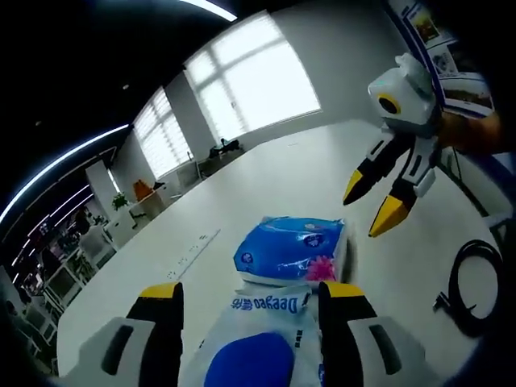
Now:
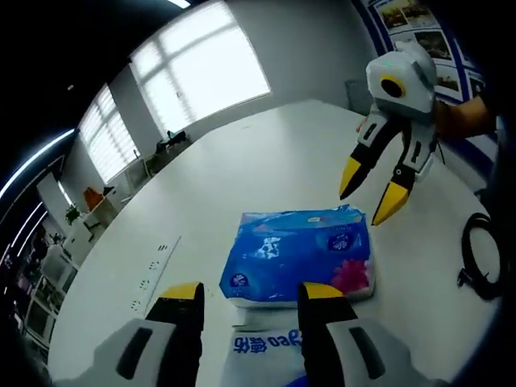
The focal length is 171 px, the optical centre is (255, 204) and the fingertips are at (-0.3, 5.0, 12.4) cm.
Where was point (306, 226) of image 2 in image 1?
[301, 230]
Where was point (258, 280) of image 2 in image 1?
[259, 260]
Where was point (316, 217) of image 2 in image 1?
[312, 224]
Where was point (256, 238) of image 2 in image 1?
[263, 231]
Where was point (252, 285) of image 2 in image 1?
[255, 263]
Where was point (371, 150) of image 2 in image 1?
[375, 164]
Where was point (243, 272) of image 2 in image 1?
[251, 253]
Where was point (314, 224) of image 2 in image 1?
[308, 229]
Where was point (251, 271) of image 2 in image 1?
[256, 253]
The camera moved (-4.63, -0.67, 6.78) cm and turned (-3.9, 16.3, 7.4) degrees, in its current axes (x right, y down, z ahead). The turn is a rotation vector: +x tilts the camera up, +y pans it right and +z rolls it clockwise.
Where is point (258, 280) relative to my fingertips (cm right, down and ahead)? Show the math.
Same point in image 1: (259, 260)
Lens distortion: small
Without the rotation = (259, 260) rotated by (3.9, -16.3, -7.4) degrees = (216, 251)
Parallax in x = 216 - 258 = -42 px
Pixels from centre = 216 - 255 = -39 px
Depth = (focal length * move right - pixels from centre * move ahead) / parallax = (171 * (-4.63) - (-39) * 6.78) / (-42) = (-791.73 - (-264.42)) / (-42) = -527.31 / (-42) = 12.6 cm
Right of the camera: about 0.3 cm
Down from the camera: about 6.0 cm
Offset = (right, down, depth) - fingertips = (0.3, 6.0, 12.6) - (-0.3, 5.0, 12.4) = (0.6, 1.0, 0.2) cm
Between the fingers? yes
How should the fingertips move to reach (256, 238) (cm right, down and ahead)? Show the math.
Same point in image 1: (263, 231)
Lens distortion: small
Without the rotation = (263, 231) rotated by (3.9, -16.3, -7.4) degrees = (217, 222)
Parallax in x = 217 - 256 = -39 px
Pixels from centre = 217 - 255 = -38 px
Depth = (focal length * move right - pixels from centre * move ahead) / parallax = (171 * (-4.63) - (-38) * 6.78) / (-39) = (-791.73 - (-257.64)) / (-39) = -534.09 / (-39) = 13.7 cm
Right of the camera = (x - centre x) * depth / focal length = (256 - 255) * 13.7 / 171 = 0.1 cm
Down from the camera = (y - centre y) * depth / focal length = (238 - 204) * 13.7 / 171 = 2.7 cm
Offset = (right, down, depth) - fingertips = (0.1, 2.7, 13.7) - (-0.3, 5.0, 12.4) = (0.4, -2.3, 1.3) cm
Between the fingers? no
